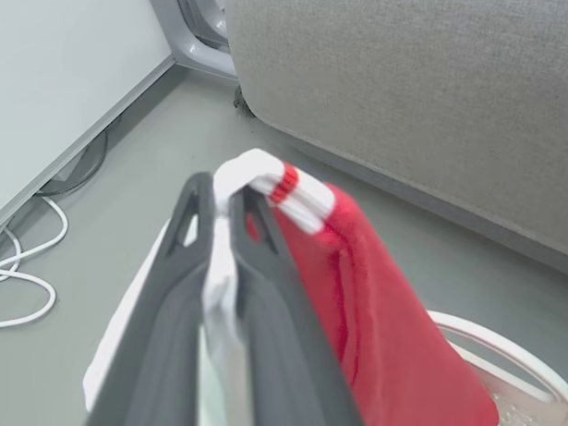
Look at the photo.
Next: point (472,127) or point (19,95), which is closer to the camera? Point (472,127).
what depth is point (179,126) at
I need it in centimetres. 76.0 cm.
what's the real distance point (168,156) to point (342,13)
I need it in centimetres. 44.3 cm.
